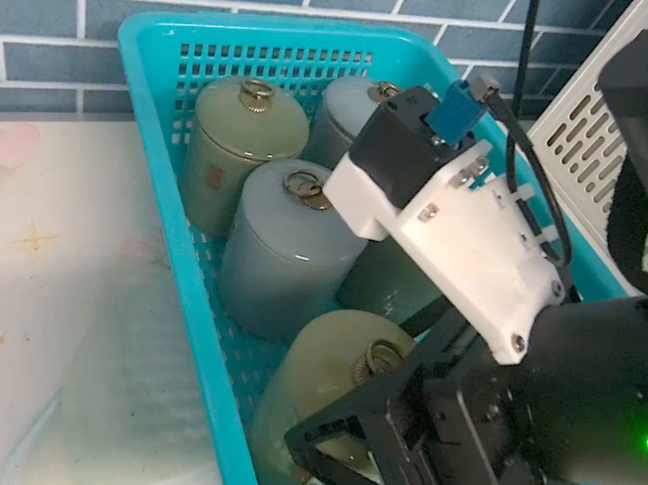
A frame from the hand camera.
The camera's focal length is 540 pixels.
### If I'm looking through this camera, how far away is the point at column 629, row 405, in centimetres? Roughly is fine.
around 15 cm

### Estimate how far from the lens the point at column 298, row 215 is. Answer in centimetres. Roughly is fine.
around 32 cm

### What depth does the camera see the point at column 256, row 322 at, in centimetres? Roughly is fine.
around 36 cm

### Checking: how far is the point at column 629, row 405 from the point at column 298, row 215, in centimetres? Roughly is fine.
around 19 cm

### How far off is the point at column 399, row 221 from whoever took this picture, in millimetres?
around 177 mm

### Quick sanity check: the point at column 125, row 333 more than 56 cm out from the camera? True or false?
false

